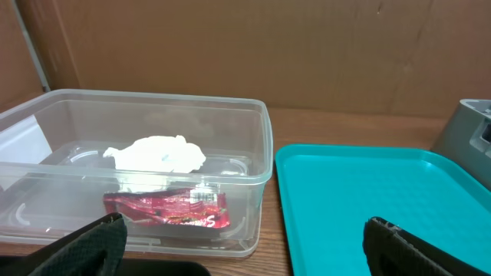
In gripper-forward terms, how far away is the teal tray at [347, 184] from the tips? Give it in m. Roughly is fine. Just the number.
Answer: 0.24
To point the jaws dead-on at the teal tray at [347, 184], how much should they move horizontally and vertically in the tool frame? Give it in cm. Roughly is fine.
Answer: 15 to the right, then 15 down
